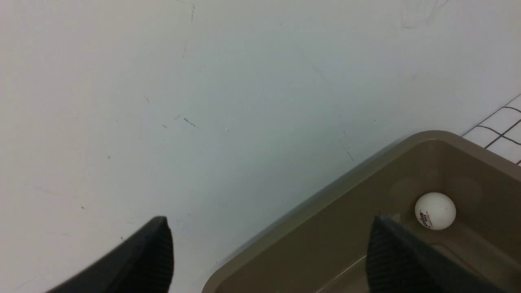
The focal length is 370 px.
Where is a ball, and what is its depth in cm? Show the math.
Pixel: (434, 208)
Edges: (435, 192), (435, 229)
Span in pixels = 229 − 192 = 37 px
True span ≈ 3.9 cm
Distance from the camera = focal length × true span ÷ span in pixels = 370 × 3.9 ÷ 37 = 39.0 cm
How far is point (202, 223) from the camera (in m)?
0.355
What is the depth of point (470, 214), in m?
0.385
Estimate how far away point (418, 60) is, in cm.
38.2
